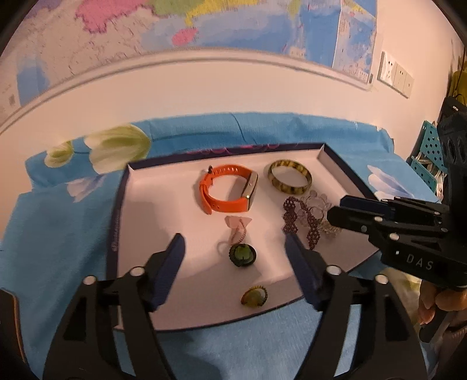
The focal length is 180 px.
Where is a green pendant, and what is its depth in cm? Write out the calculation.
Location: (243, 255)
Opposite edges: (228, 255), (256, 255)
Apparent size = 256 - 228 = 28 px
Real size ≈ 2.5 cm
Distance = focal length · real size / apparent size = 180 · 2.5 / 28 = 16.1 cm
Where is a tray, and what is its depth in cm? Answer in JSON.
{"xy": [123, 205], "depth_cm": 16.3}
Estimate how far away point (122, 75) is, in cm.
19.2
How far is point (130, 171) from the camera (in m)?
0.197
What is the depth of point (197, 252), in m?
0.153
